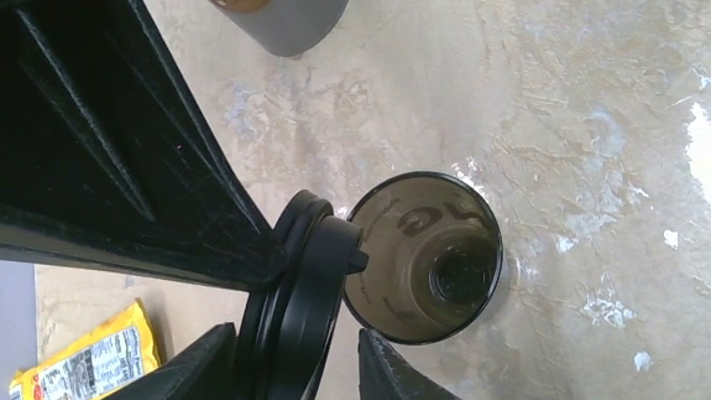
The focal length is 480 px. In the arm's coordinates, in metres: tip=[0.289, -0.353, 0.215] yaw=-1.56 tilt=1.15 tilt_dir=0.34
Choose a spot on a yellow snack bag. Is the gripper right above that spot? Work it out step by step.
Yellow snack bag: at (110, 357)
Going straight down, the gripper lands at: (296, 341)
Gap right in the image: about -0.342 m
Gap up in the image: about -0.005 m
Image right, in the arm's axes = (cos(yaw), sin(yaw)) = (cos(-1.56), sin(-1.56)) = (0.011, -1.000)
Image up, in the arm's axes = (-sin(yaw), cos(yaw)) = (1.000, 0.011)
Move = gap right * image right + gap up * image up = -0.342 * (0.011, -1.000) + (-0.005) * (1.000, 0.011) = (-0.009, 0.342) m
Goal = tip + move = (0.289, -0.353) + (-0.009, 0.342) = (0.280, -0.011) m
Distance to move = sqrt((-0.009)^2 + 0.342^2) = 0.342 m
Lined up (within 0.02 m)? 0.342 >= 0.02, so no
